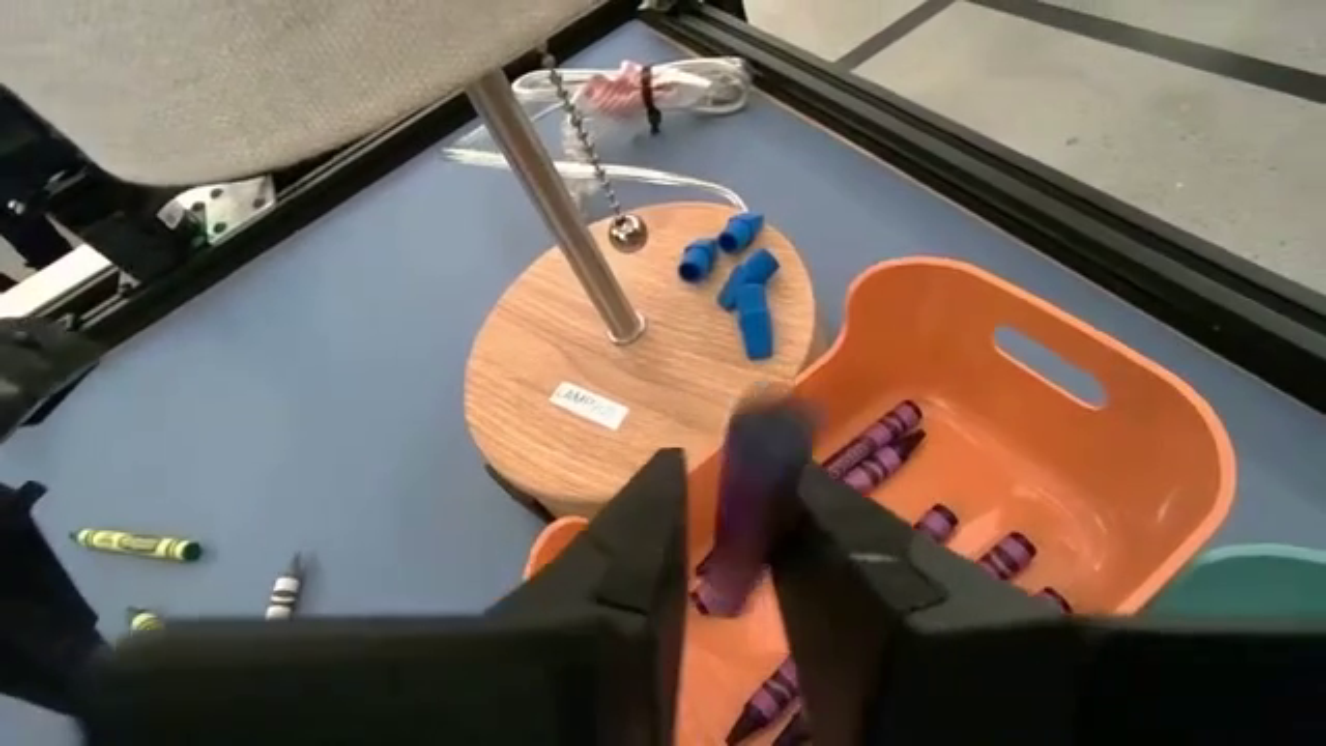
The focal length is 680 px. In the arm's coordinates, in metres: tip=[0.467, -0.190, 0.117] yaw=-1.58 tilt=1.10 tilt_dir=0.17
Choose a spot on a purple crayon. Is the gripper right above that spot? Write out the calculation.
Purple crayon: at (751, 498)
Spot straight below the gripper: (831, 684)
Gap right in the image ~ 0.007 m, after correcting for the viewing angle (in raw pixels, the point is left of the landing spot)
Gap up in the image ~ -0.012 m, after correcting for the viewing angle (in raw pixels, the point is above the landing spot)
Image right, in the arm's axes = (cos(yaw), sin(yaw)) = (cos(-1.58), sin(-1.58)) = (-0.009, -1.000)
Image up, in the arm's axes = (-sin(yaw), cos(yaw)) = (1.000, -0.009)
Move = gap right * image right + gap up * image up = 0.007 * (-0.009, -1.000) + (-0.012) * (1.000, -0.009) = (-0.012, -0.007) m
Goal = tip + move = (0.467, -0.190) + (-0.012, -0.007) = (0.455, -0.197) m
Distance to move = sqrt((-0.012)**2 + (-0.007)**2) = 0.014 m
Lined up (within 0.02 m)? 0.014 < 0.02, so yes
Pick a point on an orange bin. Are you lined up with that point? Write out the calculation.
Orange bin: at (1078, 448)
Spot straight below the gripper: (831, 684)
Gap right in the image ~ 0.080 m
Gap up in the image ~ 0.047 m
Image right, in the arm's axes = (cos(yaw), sin(yaw)) = (cos(-1.58), sin(-1.58)) = (-0.009, -1.000)
Image up, in the arm's axes = (-sin(yaw), cos(yaw)) = (1.000, -0.009)
Move = gap right * image right + gap up * image up = 0.080 * (-0.009, -1.000) + 0.047 * (1.000, -0.009) = (0.046, -0.080) m
Goal = tip + move = (0.467, -0.190) + (0.046, -0.080) = (0.513, -0.270) m
Distance to move = sqrt(0.046**2 + (-0.080)**2) = 0.092 m
Lined up (within 0.02 m)? 0.092 >= 0.02, so no
